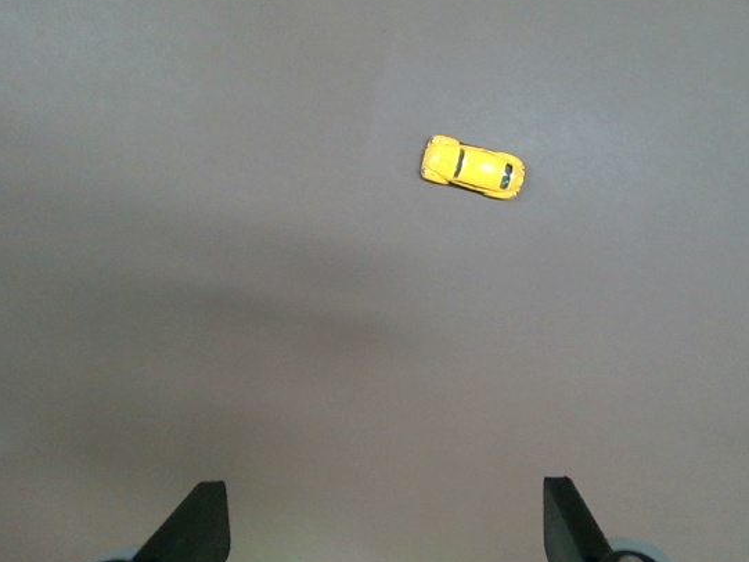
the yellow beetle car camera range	53.2 centimeters
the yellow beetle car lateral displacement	right 8.0 centimeters
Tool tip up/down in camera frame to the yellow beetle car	up
